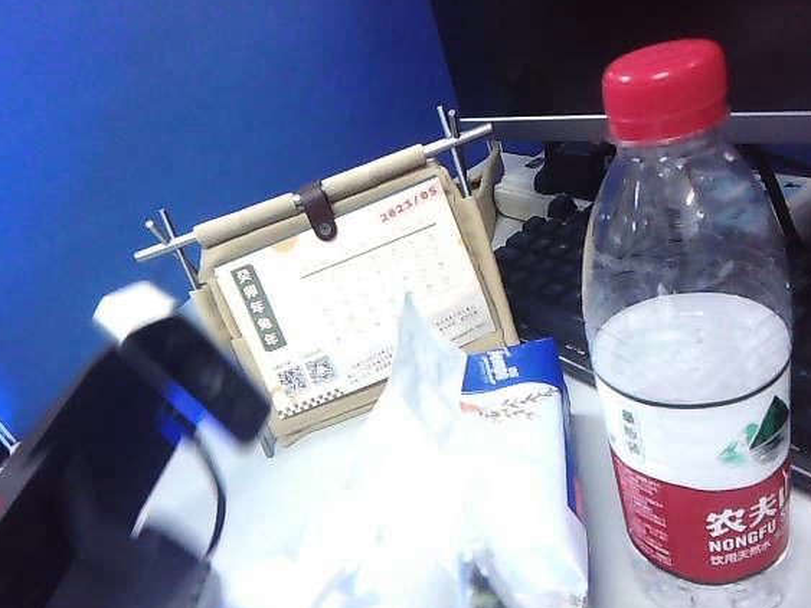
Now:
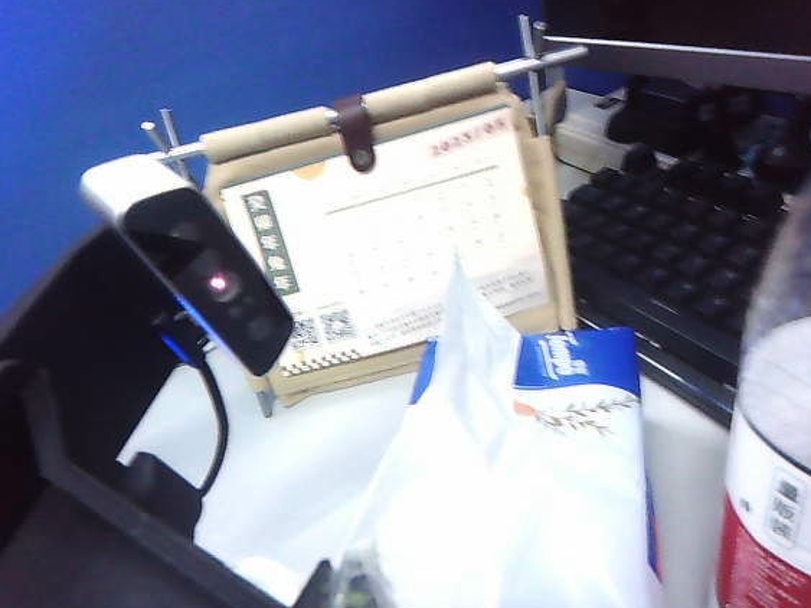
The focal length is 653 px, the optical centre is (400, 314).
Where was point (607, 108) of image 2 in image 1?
[535, 167]
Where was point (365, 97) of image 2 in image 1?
[323, 182]
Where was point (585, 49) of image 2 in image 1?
[491, 126]
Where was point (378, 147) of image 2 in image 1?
[338, 220]
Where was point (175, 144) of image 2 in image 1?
[172, 236]
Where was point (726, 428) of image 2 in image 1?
hidden
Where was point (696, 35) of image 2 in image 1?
[572, 108]
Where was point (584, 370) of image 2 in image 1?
[516, 374]
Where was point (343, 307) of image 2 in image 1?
[324, 354]
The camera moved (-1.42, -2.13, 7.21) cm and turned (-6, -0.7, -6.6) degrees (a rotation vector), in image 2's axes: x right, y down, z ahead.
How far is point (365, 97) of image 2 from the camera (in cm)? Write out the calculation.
Same point in image 1: (323, 182)
Lens distortion: small
Without the rotation = (323, 182) rotated by (6, 0.7, 6.6) degrees = (349, 102)
Shift in x = 349 - 365 = -16 px
Pixels from centre = 349 - 400 = -51 px
Depth = (focal length * move right - pixels from centre * move ahead) / shift = (653 * (-1.42) - (-51) * 7.21) / (-16) = (-927.26 - (-367.71)) / (-16) = -559.55 / (-16) = 35.0 cm
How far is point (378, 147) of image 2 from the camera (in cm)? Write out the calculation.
Same point in image 1: (338, 220)
Lens distortion: small
Without the rotation = (338, 220) rotated by (6, 0.7, 6.6) degrees = (360, 143)
Shift in x = 360 - 378 = -18 px
Pixels from centre = 360 - 400 = -40 px
Depth = (focal length * move right - pixels from centre * move ahead) / shift = (653 * (-1.42) - (-40) * 7.21) / (-18) = (-927.26 - (-288.4)) / (-18) = -638.86 / (-18) = 35.5 cm
